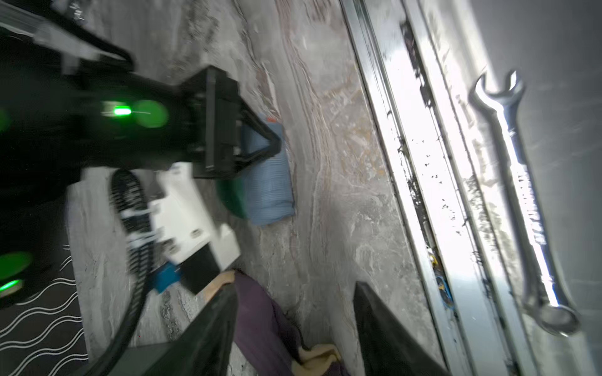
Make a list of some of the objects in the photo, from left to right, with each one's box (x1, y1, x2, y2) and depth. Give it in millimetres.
1. purple cloth: [234, 272, 348, 376], 252 mm
2. blue sponge: [242, 115, 295, 225], 212 mm
3. silver wrench: [471, 71, 580, 336], 147 mm

